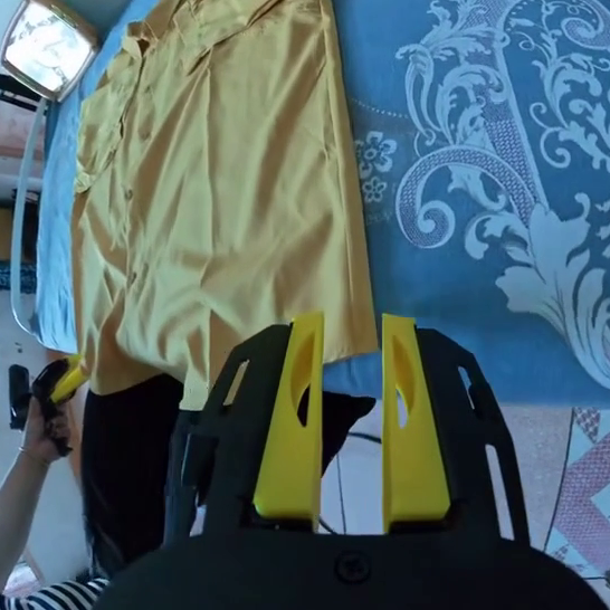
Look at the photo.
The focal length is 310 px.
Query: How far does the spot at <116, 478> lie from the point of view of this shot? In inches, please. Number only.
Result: 14.8
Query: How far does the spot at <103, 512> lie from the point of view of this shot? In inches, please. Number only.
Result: 13.7
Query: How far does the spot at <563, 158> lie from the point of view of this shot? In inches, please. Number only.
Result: 5.0
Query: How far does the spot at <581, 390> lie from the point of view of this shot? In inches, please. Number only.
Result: 5.1
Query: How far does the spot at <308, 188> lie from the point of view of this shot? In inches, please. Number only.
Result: 8.7
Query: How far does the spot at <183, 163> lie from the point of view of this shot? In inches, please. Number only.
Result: 12.6
